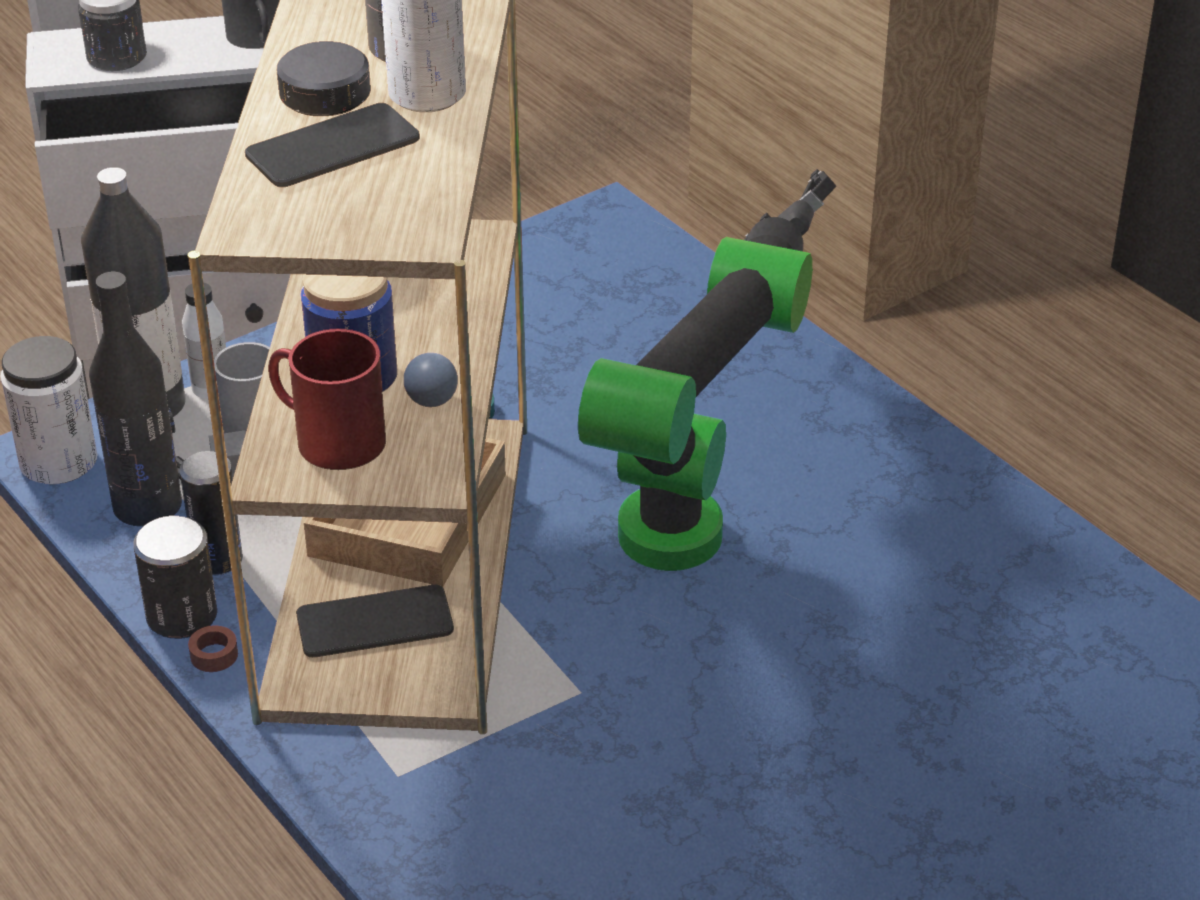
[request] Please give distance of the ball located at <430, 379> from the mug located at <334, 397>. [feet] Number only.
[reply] 0.4
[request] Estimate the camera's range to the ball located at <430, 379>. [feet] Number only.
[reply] 7.3
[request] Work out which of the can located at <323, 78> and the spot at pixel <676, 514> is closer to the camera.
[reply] can located at <323, 78>
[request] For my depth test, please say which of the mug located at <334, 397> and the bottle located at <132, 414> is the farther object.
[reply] bottle
